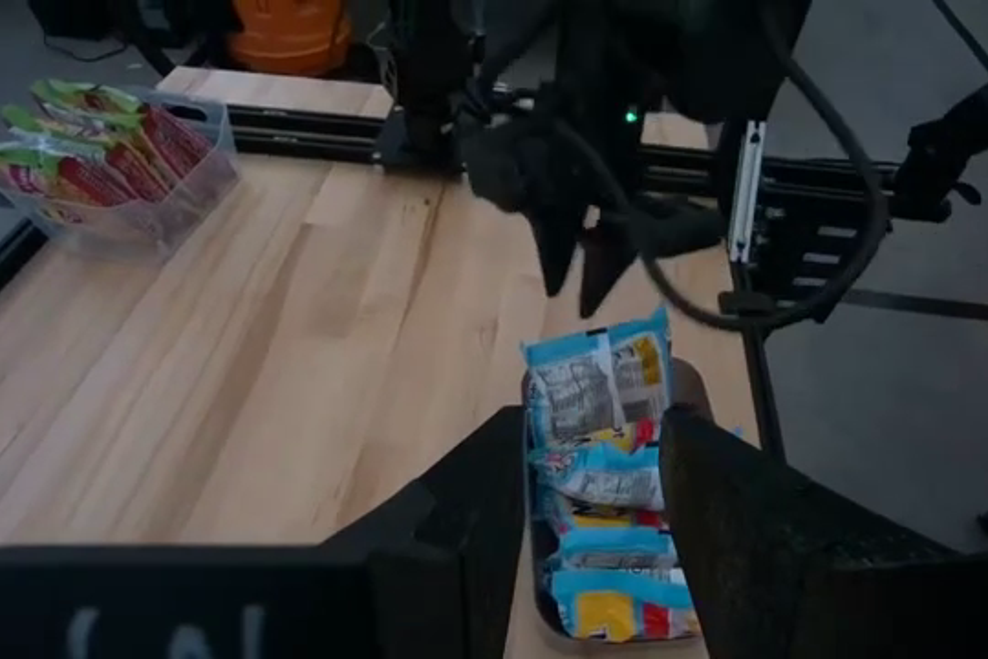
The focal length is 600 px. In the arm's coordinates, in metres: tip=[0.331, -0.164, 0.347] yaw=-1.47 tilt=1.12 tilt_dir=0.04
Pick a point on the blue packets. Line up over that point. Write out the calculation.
Blue packets: pixel (597, 421)
Spot straight below the gripper: below the picture
Offset right in the picture ~ 0.063 m
Offset up in the picture ~ 0.206 m
Picture right, in the arm's axes = (cos(yaw), sin(yaw)) = (cos(-1.47), sin(-1.47)) = (0.101, -0.995)
Picture up, in the arm's axes = (-sin(yaw), cos(yaw)) = (0.995, 0.101)
Move = offset right * picture right + offset up * picture up = 0.063 * (0.101, -0.995) + 0.206 * (0.995, 0.101) = (0.211, -0.042) m
Goal = tip + move = (0.331, -0.164) + (0.211, -0.042) = (0.542, -0.206) m
Length of the move = sqrt(0.211**2 + (-0.042)**2) = 0.215 m
Lined up already (within 0.02 m)? 0.215 >= 0.02, so no
